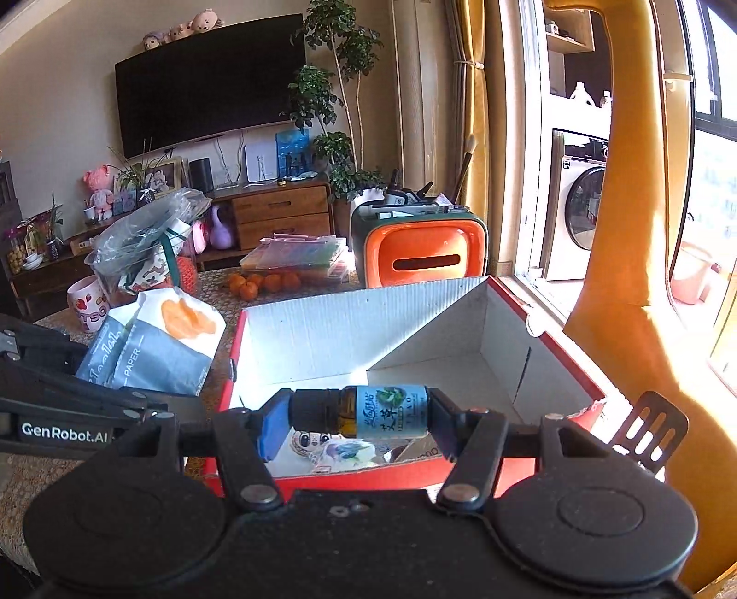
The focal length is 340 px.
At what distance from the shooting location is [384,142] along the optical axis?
5.659 ft

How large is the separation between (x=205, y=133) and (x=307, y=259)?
63.37 inches

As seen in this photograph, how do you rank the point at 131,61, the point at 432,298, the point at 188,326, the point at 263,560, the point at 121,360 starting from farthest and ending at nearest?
1. the point at 131,61
2. the point at 432,298
3. the point at 188,326
4. the point at 121,360
5. the point at 263,560

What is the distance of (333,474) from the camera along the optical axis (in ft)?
0.568

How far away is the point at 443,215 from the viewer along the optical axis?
452 millimetres

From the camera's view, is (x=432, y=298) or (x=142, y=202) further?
(x=142, y=202)

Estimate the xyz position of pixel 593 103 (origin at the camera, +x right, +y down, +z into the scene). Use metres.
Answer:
(1.336, -1.210, 1.345)

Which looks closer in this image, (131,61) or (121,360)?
(121,360)

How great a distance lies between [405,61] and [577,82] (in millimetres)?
1100

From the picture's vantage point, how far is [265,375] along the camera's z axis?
38.5 cm

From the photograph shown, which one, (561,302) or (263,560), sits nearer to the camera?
(263,560)

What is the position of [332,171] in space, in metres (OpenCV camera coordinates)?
(-0.152, -0.763, 1.718)

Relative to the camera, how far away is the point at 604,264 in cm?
50.7

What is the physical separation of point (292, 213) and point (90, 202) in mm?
1464

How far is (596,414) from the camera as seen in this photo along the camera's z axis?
0.642 feet

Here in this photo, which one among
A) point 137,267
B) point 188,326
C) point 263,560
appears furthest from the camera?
point 137,267

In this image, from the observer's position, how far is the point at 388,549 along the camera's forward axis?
44 mm

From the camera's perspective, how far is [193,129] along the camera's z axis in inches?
63.44

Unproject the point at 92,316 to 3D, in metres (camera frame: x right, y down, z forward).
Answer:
(-0.524, 0.005, 0.521)

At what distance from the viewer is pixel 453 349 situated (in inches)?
16.12

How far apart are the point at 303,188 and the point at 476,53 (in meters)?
1.088

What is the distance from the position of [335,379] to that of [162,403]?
27.9 centimetres

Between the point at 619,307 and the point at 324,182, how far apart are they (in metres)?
1.524
